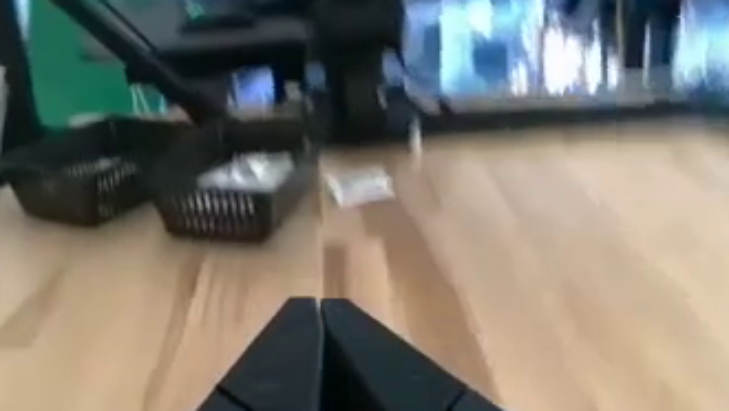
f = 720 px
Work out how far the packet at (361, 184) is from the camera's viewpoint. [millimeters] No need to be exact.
about 652 mm

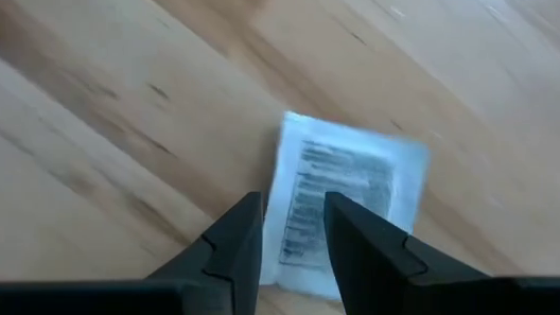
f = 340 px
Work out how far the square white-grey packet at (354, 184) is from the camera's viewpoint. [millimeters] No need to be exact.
about 118 mm

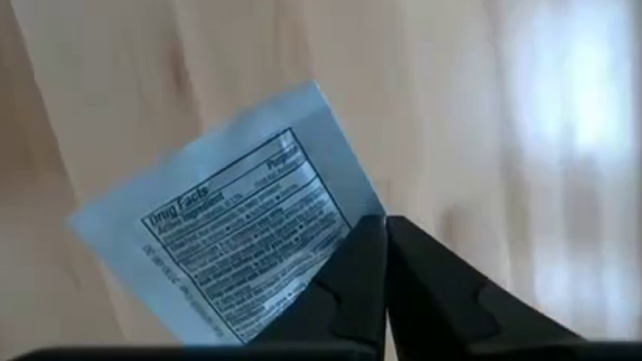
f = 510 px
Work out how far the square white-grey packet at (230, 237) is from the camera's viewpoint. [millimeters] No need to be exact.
about 105 mm

